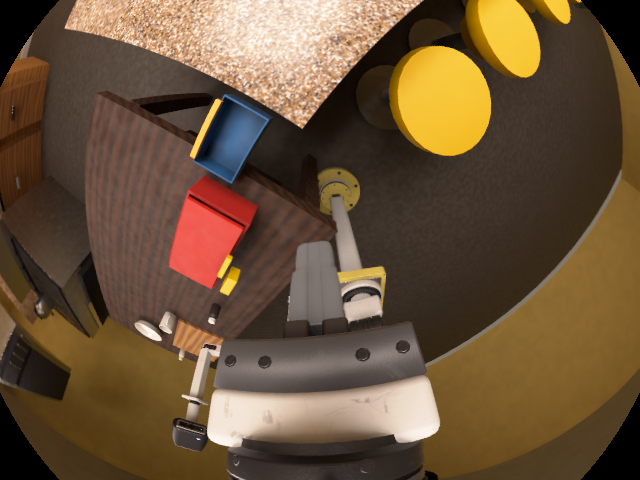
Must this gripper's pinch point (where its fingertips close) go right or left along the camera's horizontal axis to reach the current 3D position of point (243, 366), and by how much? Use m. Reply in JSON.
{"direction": "left", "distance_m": 0.023}

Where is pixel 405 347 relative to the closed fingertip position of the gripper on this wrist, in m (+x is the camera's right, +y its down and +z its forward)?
(0.029, 0.026, -0.073)

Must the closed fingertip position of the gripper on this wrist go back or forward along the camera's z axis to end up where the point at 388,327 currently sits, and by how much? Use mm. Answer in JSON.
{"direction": "back", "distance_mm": 66}

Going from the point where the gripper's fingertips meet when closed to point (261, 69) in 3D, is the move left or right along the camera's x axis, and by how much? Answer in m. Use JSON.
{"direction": "left", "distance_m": 0.117}

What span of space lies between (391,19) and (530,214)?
276.4 centimetres

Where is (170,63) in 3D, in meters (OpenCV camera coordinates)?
(-1.021, -1.205, 0.838)

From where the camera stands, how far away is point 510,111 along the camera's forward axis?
1.041 metres

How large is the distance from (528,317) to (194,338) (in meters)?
5.608

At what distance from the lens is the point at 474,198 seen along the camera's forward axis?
1560mm

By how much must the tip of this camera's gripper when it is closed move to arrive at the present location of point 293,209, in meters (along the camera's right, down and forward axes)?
(-0.072, -0.093, 0.461)

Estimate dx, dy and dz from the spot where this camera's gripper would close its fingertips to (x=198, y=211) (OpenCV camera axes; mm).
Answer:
(-286, -75, 318)

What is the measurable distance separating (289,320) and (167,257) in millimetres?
839

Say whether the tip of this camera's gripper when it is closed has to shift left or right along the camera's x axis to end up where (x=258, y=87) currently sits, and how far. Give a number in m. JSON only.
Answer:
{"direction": "left", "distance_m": 0.125}

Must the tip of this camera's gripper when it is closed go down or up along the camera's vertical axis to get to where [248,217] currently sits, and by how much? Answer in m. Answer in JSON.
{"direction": "up", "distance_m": 0.064}

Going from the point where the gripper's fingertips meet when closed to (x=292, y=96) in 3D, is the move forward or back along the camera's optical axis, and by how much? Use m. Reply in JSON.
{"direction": "forward", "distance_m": 0.241}

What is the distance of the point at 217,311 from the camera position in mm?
828

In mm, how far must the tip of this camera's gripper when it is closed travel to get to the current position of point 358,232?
1655

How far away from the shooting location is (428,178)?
4.796 feet

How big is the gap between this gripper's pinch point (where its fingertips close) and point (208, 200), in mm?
432

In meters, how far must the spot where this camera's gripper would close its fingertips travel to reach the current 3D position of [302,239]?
0.528
